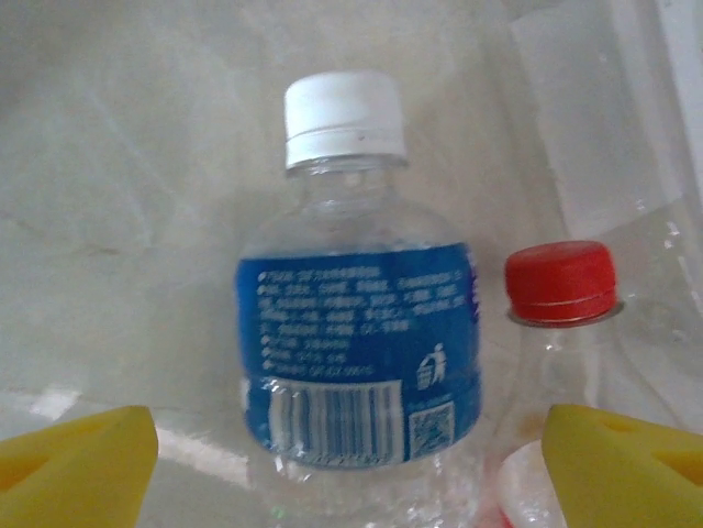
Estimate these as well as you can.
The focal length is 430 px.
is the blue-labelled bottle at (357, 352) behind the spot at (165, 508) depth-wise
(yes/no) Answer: no
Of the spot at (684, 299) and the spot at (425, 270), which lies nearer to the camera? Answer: the spot at (425, 270)
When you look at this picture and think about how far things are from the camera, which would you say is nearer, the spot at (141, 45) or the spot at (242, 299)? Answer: the spot at (242, 299)
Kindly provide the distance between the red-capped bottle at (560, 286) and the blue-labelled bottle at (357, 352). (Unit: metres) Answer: 0.066 m
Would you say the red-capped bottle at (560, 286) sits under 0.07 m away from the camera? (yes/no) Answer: no
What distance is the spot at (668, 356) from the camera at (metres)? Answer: 0.179 m
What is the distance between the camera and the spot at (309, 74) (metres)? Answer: 0.140 m
